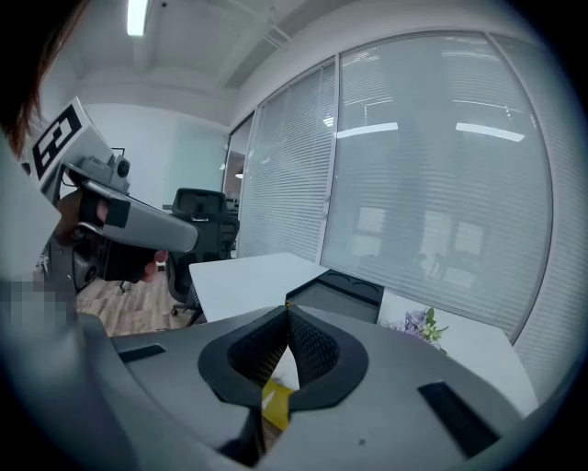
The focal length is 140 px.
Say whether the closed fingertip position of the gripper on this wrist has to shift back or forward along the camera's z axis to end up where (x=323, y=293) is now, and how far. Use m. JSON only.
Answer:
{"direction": "forward", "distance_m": 0.249}

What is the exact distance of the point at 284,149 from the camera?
3.125ft

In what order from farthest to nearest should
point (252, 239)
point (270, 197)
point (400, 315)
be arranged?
point (252, 239) → point (270, 197) → point (400, 315)

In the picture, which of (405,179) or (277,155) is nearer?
(405,179)

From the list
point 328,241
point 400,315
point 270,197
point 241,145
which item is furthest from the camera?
point 241,145

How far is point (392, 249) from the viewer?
0.506 metres

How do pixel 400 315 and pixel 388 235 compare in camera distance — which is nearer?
pixel 400 315

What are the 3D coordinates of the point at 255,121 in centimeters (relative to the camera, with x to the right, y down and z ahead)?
(-42.6, -125.6, 125.0)

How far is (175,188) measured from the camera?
1.513 m

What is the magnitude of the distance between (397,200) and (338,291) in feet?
1.448

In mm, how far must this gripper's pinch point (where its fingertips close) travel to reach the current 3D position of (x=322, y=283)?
318

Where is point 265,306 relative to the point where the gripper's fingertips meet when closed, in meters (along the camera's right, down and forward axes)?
(-0.074, 0.149, 0.259)

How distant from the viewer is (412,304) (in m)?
0.392

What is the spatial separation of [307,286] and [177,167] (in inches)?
88.50

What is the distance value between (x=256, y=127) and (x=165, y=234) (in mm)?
1682

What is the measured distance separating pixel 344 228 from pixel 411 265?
33.6 cm

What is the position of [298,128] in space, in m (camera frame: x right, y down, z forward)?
(0.026, -0.769, 0.849)

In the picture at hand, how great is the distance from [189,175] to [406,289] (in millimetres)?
2497

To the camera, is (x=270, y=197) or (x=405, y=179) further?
(x=270, y=197)

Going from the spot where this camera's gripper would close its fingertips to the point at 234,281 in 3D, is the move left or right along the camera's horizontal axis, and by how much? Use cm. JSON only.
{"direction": "left", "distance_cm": 20.9}

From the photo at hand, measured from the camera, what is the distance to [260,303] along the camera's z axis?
377 mm

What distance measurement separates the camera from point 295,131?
0.869 metres

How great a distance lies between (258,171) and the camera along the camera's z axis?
1.193m

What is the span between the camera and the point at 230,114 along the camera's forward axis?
1.707m

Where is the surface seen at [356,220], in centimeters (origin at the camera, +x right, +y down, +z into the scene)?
(29.2, -7.2, 61.5)

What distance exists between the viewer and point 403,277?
1.543 ft

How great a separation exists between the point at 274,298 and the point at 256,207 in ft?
3.121
